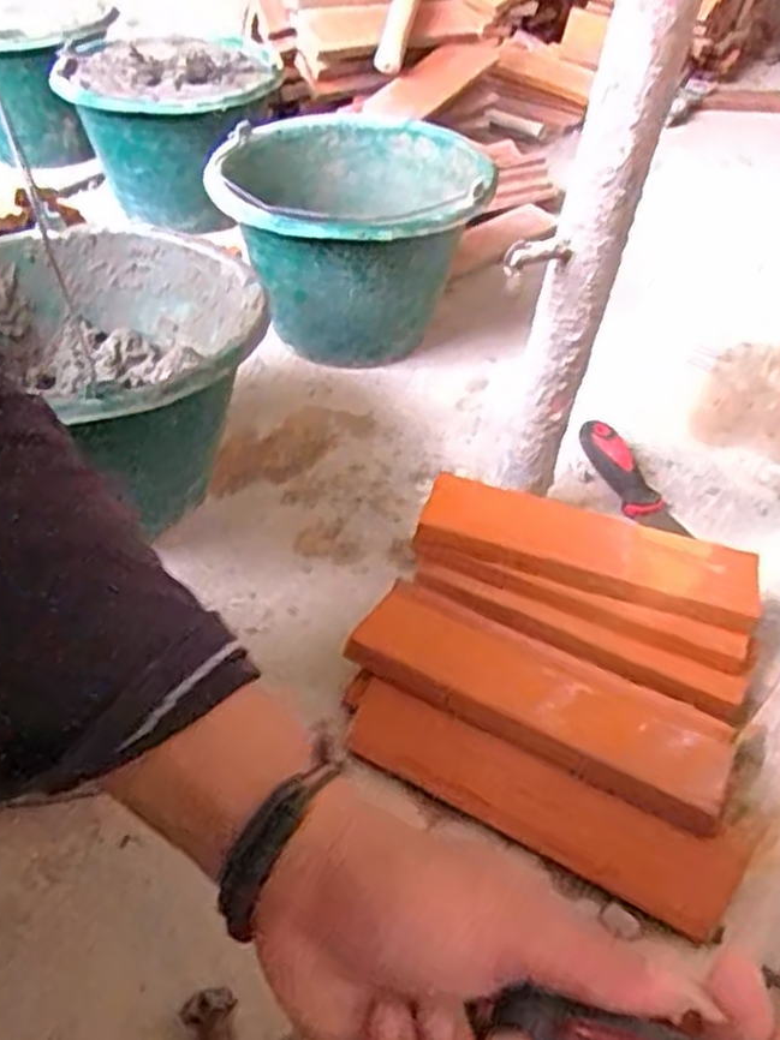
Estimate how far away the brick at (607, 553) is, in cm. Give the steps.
Edges: (422, 510), (758, 594)
Physical size ≈ 24.4 cm
Size in pixels = √((758 - 422)² + (594 - 510)²) = 346 px
Focal length ≈ 880 px
Distance = focal length · physical size / size in pixels = 880 · 24.4 / 346 = 62.1 cm
